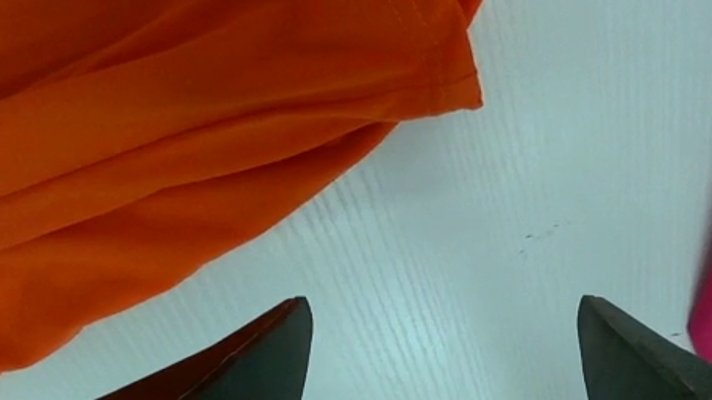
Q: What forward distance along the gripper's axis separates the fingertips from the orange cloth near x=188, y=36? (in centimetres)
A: 7.7 cm forward.
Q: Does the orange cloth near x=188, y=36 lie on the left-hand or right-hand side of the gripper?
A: It's left for the orange cloth near x=188, y=36.
